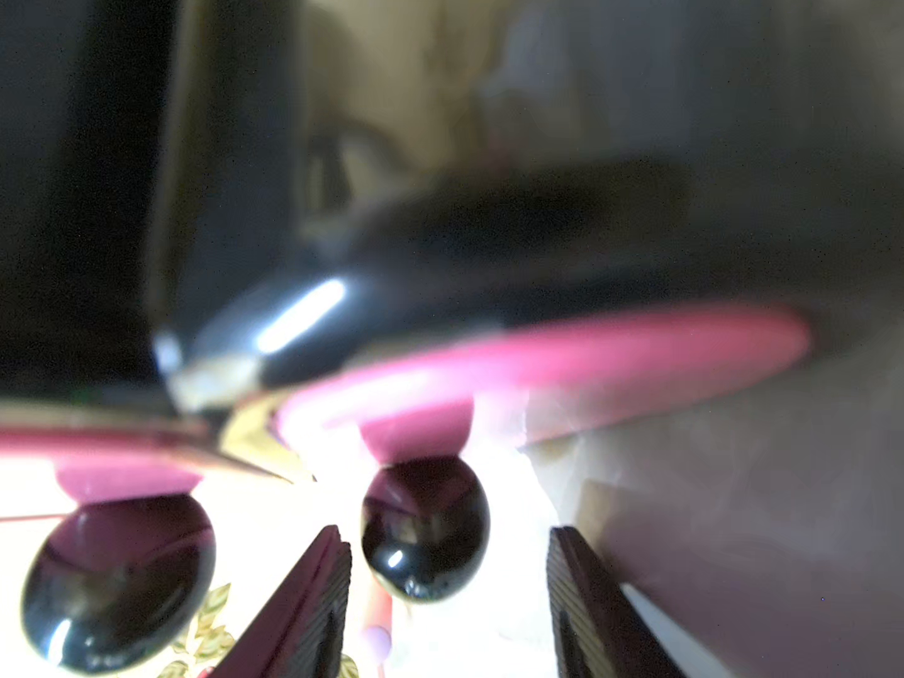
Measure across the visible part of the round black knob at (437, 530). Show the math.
True size ~ 2.8 cm
Opposite edges: (363, 530), (489, 530)
Apparent size = 489 - 363 = 126 px
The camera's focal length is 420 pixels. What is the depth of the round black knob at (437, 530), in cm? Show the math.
Depth = focal length * true size / apparent size = 420 * 2.8 / 126 = 9.3 cm
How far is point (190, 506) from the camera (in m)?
0.088
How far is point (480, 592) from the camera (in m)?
0.158
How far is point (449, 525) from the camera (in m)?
0.091
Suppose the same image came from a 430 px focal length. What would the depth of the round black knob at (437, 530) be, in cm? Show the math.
Depth = focal length * true size / apparent size = 430 * 2.8 / 126 = 9.6 cm
